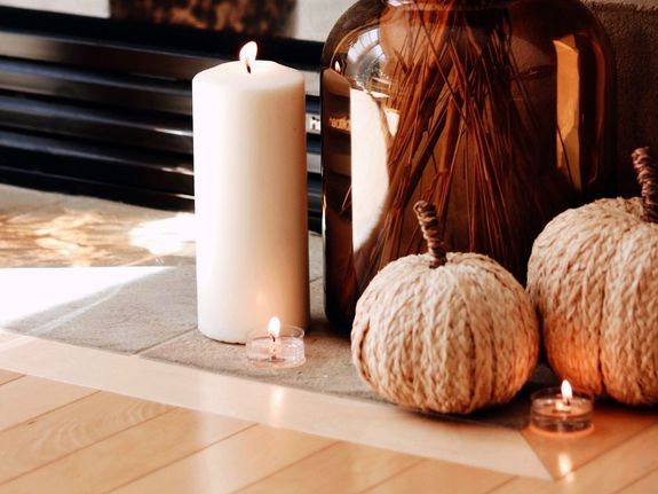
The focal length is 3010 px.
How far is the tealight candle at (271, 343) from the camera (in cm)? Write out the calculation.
Opposite edges: (245, 345), (305, 345)
Real size ≈ 4.0 cm
Apparent size = 305 - 245 = 60 px
Depth = focal length · real size / apparent size = 3010 · 4.0 / 60 = 200.7 cm
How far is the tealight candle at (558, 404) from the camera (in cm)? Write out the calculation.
Opposite edges: (530, 407), (593, 407)
Real size ≈ 4.0 cm
Apparent size = 593 - 530 = 63 px
Depth = focal length · real size / apparent size = 3010 · 4.0 / 63 = 191.1 cm
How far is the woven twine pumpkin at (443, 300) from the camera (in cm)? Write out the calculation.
Opposite edges: (488, 257), (397, 406)
Real size ≈ 11.0 cm
Apparent size = √((488 - 397)² + (406 - 257)²) = 175 px
Depth = focal length · real size / apparent size = 3010 · 11.0 / 175 = 189.2 cm
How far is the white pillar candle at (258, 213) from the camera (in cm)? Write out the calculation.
Opposite edges: (246, 43), (254, 339)
Real size ≈ 19.9 cm
Apparent size = √((254 - 246)² + (339 - 43)²) = 296 px
Depth = focal length · real size / apparent size = 3010 · 19.9 / 296 = 202.4 cm
